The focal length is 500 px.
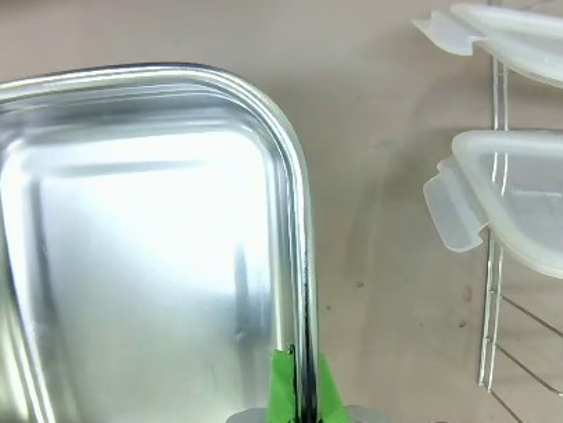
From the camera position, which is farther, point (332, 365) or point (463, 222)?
point (332, 365)

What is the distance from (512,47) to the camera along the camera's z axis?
0.18 m

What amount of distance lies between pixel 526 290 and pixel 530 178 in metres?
0.08

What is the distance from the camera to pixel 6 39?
30.7 centimetres

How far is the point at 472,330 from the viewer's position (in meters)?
0.34

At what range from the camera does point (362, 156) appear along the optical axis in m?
0.32

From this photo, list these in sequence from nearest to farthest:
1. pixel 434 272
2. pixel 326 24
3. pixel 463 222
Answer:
pixel 463 222
pixel 326 24
pixel 434 272

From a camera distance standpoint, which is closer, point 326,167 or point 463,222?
point 463,222

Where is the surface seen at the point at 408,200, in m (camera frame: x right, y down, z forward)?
(0.083, -0.008, 0.322)

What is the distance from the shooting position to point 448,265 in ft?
1.08

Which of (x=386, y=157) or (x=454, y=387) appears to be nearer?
(x=386, y=157)

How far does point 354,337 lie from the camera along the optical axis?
0.34m

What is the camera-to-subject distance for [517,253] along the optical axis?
18.7 centimetres

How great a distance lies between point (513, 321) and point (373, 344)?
10.6 centimetres

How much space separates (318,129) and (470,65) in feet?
0.37

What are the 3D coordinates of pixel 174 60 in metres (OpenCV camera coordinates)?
(-0.069, -0.098, 0.309)

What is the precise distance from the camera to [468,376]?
342mm

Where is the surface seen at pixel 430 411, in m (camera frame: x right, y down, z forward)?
(0.113, 0.149, 0.347)

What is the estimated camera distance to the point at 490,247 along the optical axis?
32.6 cm

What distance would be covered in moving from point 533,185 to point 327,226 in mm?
147

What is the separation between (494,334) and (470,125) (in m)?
0.15

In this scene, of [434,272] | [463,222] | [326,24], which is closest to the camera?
[463,222]

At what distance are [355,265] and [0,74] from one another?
0.28m
